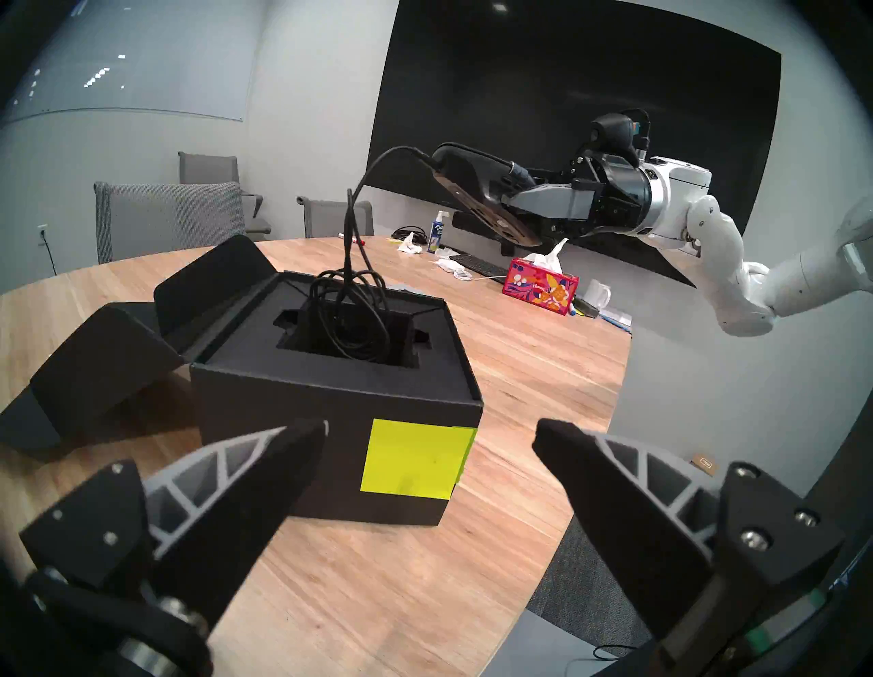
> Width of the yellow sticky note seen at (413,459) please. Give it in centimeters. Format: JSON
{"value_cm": 7.8}
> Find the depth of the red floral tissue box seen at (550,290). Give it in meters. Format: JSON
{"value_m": 1.082}
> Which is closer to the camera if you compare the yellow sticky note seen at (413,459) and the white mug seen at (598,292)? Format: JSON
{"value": "yellow sticky note"}
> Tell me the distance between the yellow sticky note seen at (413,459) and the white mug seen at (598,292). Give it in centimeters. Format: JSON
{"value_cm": 120.3}
